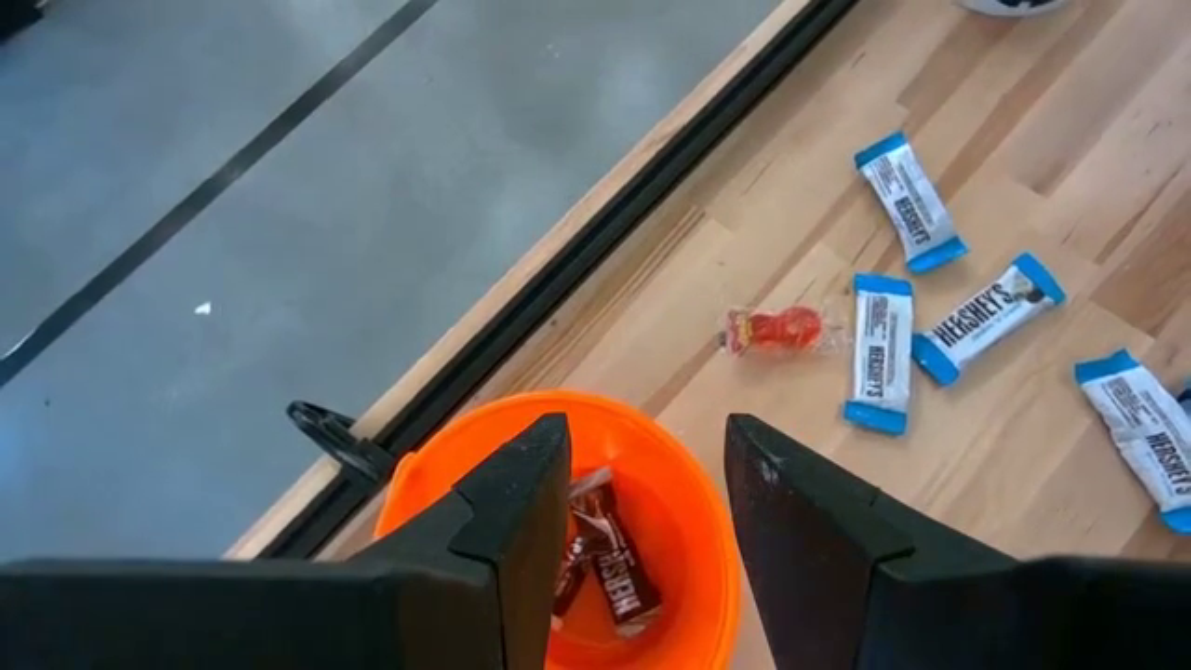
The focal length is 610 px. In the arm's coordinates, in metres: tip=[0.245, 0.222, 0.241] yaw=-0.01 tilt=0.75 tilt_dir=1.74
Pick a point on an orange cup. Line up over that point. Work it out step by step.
Orange cup: pixel (667, 495)
Where the gripper would land: (687, 521)
Error right in the image ≈ -0.007 m
Error up in the image ≈ 0.011 m
Image right, in the arm's axes = (cos(yaw), sin(yaw)) = (cos(-0.01), sin(-0.01)) = (1.000, -0.010)
Image up, in the arm's axes = (-sin(yaw), cos(yaw)) = (0.010, 1.000)
Move = error right × image right + error up × image up = -0.007 × (1.000, -0.010) + 0.011 × (0.010, 1.000) = (-0.007, 0.011) m
Target = tip + move = (0.245, 0.222) + (-0.007, 0.011) = (0.238, 0.233) m
Length of the move = √((-0.007)² + 0.011²) = 0.013 m
Lined up before the move (within 0.02 m)? 0.013 < 0.02, so yes
